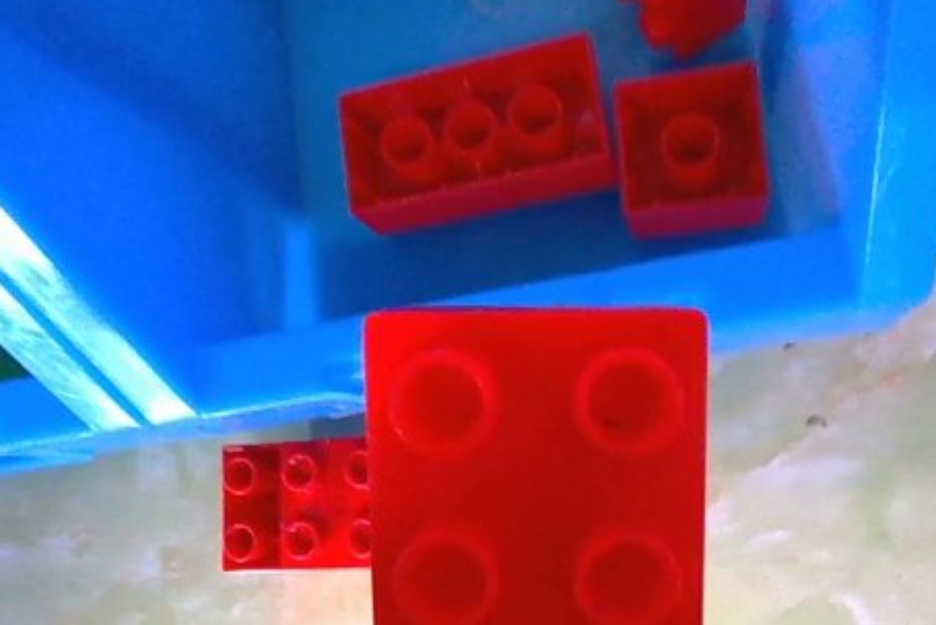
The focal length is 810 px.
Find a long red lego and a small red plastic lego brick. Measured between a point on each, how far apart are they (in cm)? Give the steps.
Long red lego: pixel (293, 496), depth: about 19.5 cm
Small red plastic lego brick: pixel (495, 135), depth: about 19.0 cm
Gap in the image plane: about 9.9 cm
Depth gap = 19.5 - 19.0 = 0.5 cm
Distance = sqrt(gap in the image plane^2 + depth gap^2) = sqrt(9.9^2 + 0.5^2) = 9.9 cm
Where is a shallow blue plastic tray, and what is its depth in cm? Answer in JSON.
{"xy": [106, 64], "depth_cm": 15.2}
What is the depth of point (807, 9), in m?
0.14
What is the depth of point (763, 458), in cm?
19.2
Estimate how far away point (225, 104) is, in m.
0.19
